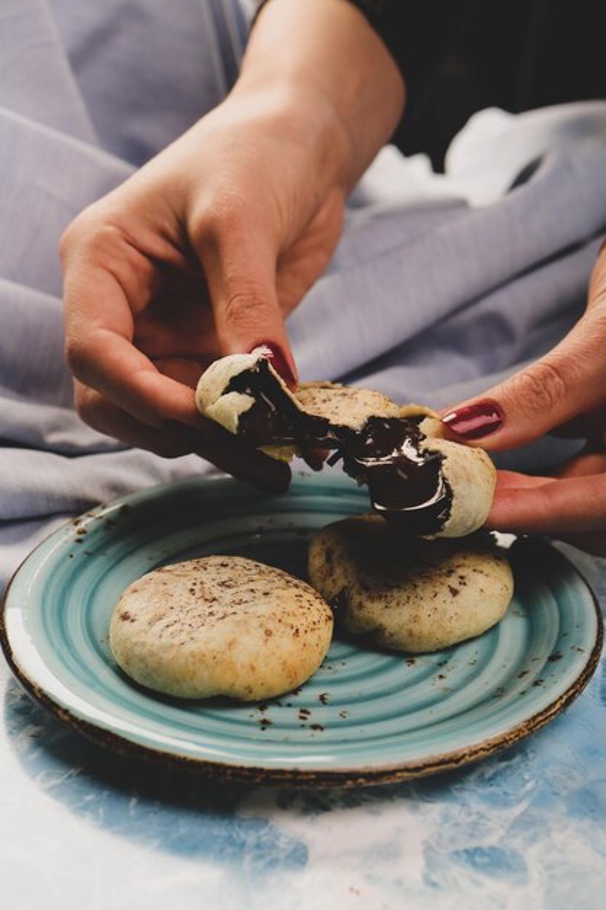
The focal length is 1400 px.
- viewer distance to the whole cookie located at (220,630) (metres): 0.447
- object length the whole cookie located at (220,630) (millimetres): 70
